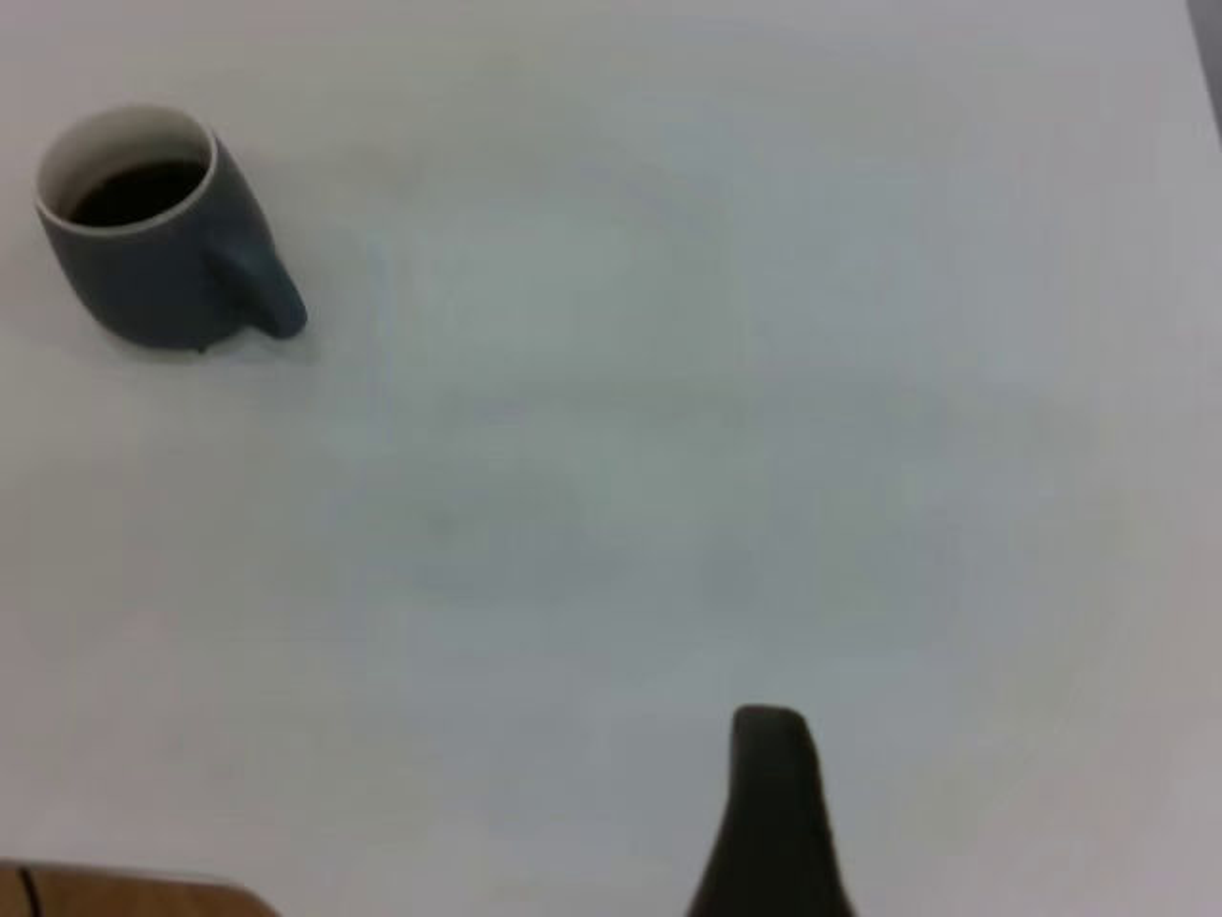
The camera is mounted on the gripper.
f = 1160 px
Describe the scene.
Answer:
A dark blue-grey mug with a pale interior and dark liquid inside sits near the upper left of a mostly empty white surface. A black finger, likely the gripper's, reaches in from the bottom edge, and a bit of something brown shows in the bottom-left corner.
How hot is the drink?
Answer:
I can't tell the drink's temperature from a photo.
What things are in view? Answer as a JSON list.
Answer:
["dark mug with dark liquid", "white tabletop", "black gripper finger", "brown surface at the bottom-left corner"]
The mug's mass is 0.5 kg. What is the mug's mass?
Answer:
0.5 kg
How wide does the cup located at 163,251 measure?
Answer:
Roughly 3.6 inches.
